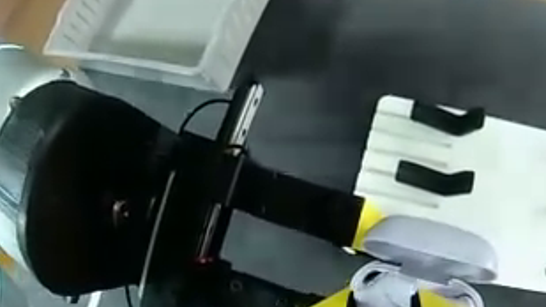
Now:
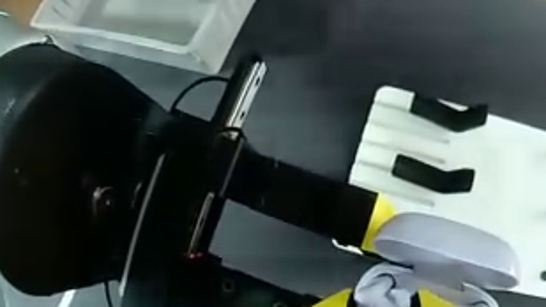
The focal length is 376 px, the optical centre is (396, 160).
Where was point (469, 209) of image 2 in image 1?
[470, 209]
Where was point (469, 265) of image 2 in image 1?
[451, 262]
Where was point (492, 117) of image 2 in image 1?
[490, 119]
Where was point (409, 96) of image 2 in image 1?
[409, 103]
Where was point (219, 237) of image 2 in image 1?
[229, 242]
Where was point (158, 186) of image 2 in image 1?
[169, 198]
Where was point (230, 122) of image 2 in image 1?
[232, 140]
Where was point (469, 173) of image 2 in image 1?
[469, 175]
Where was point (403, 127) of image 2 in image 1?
[405, 134]
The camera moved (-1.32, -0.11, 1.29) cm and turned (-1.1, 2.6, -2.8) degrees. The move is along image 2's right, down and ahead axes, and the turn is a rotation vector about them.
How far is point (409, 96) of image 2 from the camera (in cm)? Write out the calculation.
In image 1: (409, 103)
Lens distortion: small
Corrected for the turn = (409, 103) rotated by (1.1, -2.6, 2.8) degrees = (395, 96)
Parallax in x = 395 - 409 = -14 px
Pixels from centre = 395 - 396 = -1 px
Depth = (focal length × move right - pixels from centre × move ahead) / parallax = (376 × (-1.32) - (-1) × 1.29) / (-14) = (-496.32 - (-1.29)) / (-14) = -495.03 / (-14) = 35.4 cm
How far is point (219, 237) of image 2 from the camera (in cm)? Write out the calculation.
In image 1: (229, 242)
Lens distortion: too large to triangulate
Estimated depth ≈ 32.4 cm
